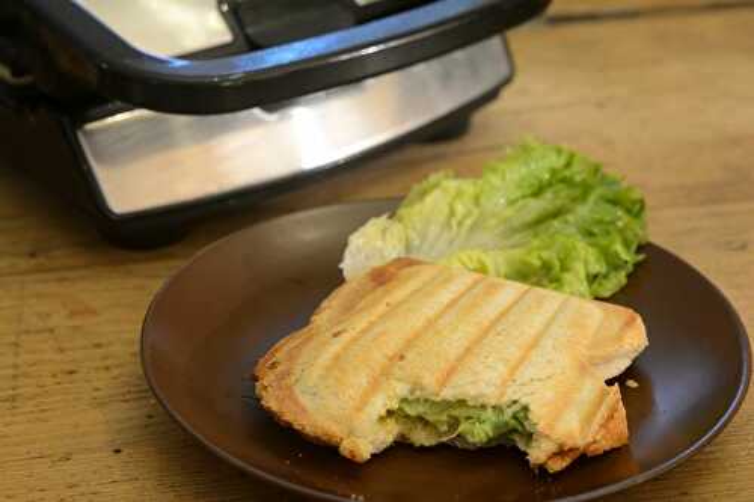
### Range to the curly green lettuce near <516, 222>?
83.7 centimetres

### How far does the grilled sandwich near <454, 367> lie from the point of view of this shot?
68.8 centimetres

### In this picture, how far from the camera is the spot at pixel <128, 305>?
83.7 centimetres

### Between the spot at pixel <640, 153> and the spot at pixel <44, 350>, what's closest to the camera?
The spot at pixel <44, 350>

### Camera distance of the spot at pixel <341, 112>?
88.8 centimetres

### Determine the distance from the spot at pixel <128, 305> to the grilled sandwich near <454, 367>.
20.5 centimetres

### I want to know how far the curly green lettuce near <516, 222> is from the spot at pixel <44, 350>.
21.6 centimetres

